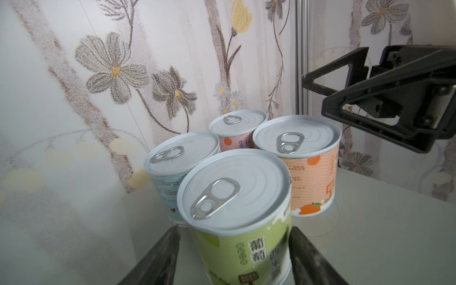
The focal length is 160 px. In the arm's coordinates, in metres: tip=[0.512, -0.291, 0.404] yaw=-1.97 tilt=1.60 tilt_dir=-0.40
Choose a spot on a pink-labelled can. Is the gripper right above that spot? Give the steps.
Pink-labelled can: at (235, 126)
Going straight down, the gripper lands at: (231, 232)
Error right in the image ≈ 0.008 m
Error up in the image ≈ 0.116 m
Image right, in the arm's axes = (cos(yaw), sin(yaw)) = (cos(-1.97), sin(-1.97)) = (-0.389, -0.921)
Image up, in the arm's axes = (-sin(yaw), cos(yaw)) = (0.921, -0.389)
Move = error right × image right + error up × image up = 0.008 × (-0.389, -0.921) + 0.116 × (0.921, -0.389) = (0.104, -0.052) m
New position = tip + move = (0.512, -0.291) + (0.104, -0.052) = (0.616, -0.343) m
Distance to move = √(0.104² + (-0.052)²) = 0.116 m
Lined up (within 0.02 m)? 0.116 ≥ 0.02, so no
